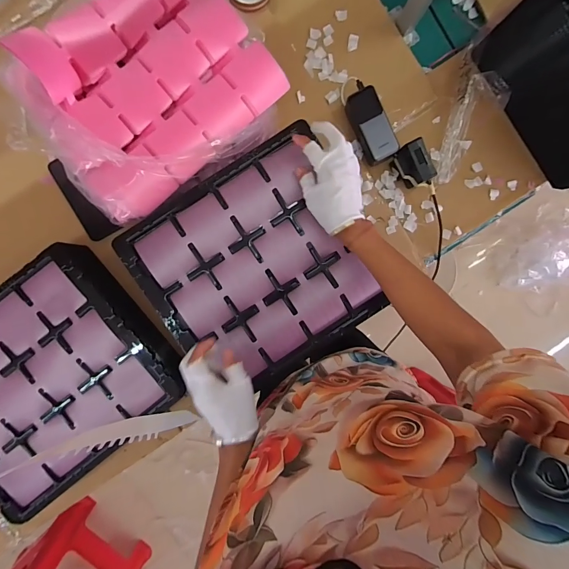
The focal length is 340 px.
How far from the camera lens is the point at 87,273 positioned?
1.938 ft

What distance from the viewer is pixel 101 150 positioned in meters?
0.523

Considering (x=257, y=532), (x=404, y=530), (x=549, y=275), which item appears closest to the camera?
(x=404, y=530)

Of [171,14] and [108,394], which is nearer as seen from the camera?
[171,14]

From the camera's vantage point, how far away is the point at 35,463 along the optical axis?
60.0cm

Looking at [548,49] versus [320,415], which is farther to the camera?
[548,49]

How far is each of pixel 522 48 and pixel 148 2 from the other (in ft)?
2.060

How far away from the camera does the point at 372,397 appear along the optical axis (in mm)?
373

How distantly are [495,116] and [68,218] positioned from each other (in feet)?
2.849

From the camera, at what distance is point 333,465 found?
0.990ft

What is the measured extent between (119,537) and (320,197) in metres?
1.927

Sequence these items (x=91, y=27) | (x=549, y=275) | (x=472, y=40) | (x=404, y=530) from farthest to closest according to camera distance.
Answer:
1. (x=549, y=275)
2. (x=472, y=40)
3. (x=91, y=27)
4. (x=404, y=530)

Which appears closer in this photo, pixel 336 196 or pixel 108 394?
pixel 336 196

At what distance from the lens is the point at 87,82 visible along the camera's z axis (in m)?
0.546

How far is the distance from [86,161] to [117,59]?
6.69 inches

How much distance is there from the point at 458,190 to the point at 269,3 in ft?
1.748

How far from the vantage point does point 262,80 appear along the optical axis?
542 mm

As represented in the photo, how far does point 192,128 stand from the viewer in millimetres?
542

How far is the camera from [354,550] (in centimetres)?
22.7

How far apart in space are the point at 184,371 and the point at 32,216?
0.537 m

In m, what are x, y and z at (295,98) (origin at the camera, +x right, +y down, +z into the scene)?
(0.022, -0.364, 0.664)

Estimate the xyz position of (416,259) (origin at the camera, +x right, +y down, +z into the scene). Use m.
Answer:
(0.280, -0.053, 0.719)

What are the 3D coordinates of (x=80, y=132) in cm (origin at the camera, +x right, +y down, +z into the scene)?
(-31.3, -23.4, 52.1)
